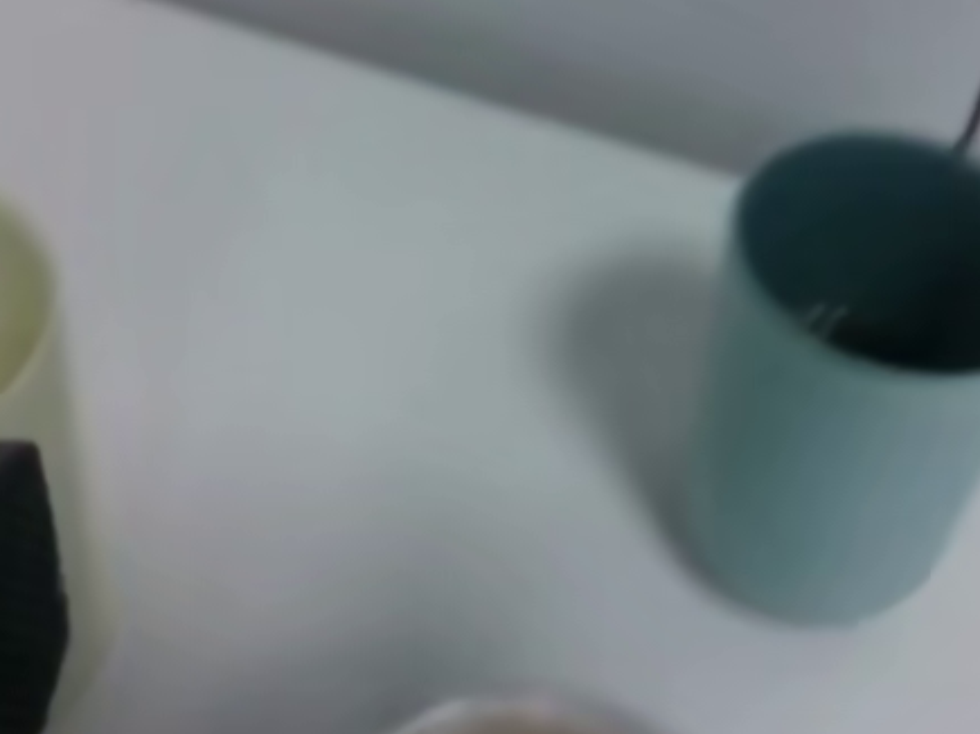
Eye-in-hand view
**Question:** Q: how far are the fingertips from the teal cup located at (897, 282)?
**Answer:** 228 mm.

